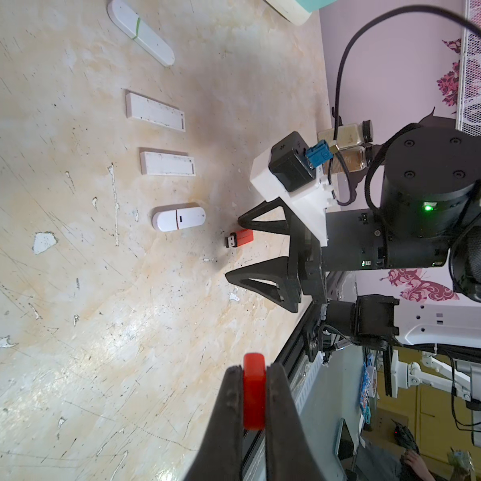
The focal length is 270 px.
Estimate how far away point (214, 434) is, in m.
0.065
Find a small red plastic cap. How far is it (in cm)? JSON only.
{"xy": [253, 364], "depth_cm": 8.9}
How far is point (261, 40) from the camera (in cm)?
39.5
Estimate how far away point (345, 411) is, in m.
0.722
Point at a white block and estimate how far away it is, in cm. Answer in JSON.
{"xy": [144, 109], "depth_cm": 21.9}
